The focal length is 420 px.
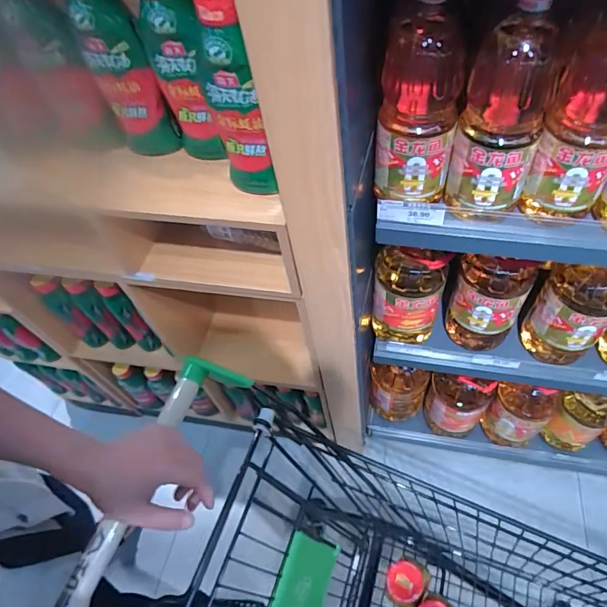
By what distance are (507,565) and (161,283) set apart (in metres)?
0.803

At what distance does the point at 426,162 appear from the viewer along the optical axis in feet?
1.901

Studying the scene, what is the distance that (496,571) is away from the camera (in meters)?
0.726

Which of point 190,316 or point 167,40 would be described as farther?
point 190,316

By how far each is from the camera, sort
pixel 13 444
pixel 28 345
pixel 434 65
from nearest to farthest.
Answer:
1. pixel 13 444
2. pixel 434 65
3. pixel 28 345

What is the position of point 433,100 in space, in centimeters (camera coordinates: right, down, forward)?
(16.1, -24.8, 51.6)

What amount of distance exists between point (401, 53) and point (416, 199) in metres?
0.191

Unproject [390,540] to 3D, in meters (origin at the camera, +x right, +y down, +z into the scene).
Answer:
(0.186, 0.504, 0.848)

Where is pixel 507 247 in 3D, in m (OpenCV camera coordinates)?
(0.311, -0.085, 0.614)

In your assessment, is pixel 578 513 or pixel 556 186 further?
pixel 578 513

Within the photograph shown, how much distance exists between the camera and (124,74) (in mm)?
619

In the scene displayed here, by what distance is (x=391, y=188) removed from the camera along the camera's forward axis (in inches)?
24.56

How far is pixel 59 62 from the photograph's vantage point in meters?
0.644

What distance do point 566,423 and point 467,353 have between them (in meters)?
0.397

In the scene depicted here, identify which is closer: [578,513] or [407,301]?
[407,301]

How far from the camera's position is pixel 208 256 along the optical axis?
78.5 cm

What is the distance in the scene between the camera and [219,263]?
76.9 cm

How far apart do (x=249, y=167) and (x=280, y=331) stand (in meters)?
0.580

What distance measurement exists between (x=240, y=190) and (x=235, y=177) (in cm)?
2.0

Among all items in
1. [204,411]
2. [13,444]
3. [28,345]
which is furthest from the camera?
[204,411]

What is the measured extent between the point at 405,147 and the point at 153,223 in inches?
17.95

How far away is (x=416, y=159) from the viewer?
57.4 cm

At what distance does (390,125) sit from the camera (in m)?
0.562
